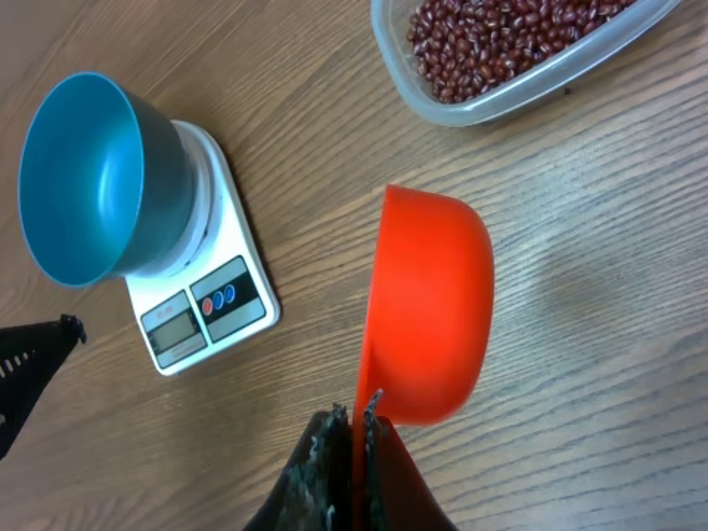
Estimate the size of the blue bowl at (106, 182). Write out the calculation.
Real span: about 16.3 cm
Edge pixels: (68, 79), (129, 273)
Span in pixels = sqrt((129 - 68)^2 + (273 - 79)^2) = 203 px
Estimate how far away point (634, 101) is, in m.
0.279
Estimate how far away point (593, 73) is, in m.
0.289
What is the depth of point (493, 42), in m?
0.268
